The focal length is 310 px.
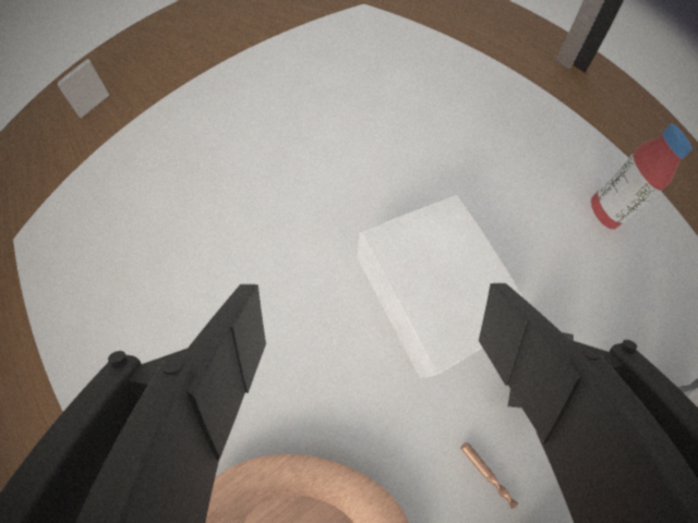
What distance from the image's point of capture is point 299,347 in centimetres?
20.8

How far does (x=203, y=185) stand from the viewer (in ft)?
0.862

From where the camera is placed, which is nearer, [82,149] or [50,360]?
[50,360]

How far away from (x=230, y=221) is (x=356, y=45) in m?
0.316

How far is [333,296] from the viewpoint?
223 mm

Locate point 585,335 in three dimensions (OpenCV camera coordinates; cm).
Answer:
(20.3, 6.3, 21.1)

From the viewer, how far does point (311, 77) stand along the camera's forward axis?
0.330 meters

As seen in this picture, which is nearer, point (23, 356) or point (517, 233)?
point (517, 233)

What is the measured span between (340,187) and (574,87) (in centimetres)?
278.1

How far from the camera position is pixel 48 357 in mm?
189

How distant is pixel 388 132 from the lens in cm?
29.2

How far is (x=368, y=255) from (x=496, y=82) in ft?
1.108

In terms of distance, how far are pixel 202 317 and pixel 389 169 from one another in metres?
0.201

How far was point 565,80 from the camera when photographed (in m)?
1.856

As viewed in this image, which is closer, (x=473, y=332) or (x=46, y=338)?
(x=473, y=332)

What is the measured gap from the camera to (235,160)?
275mm

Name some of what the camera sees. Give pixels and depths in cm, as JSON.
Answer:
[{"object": "bottle", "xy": [640, 178], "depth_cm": 19.1}, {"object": "box", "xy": [433, 280], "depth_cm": 18.6}]

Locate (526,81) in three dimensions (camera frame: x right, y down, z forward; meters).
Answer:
(0.261, -0.265, 0.356)
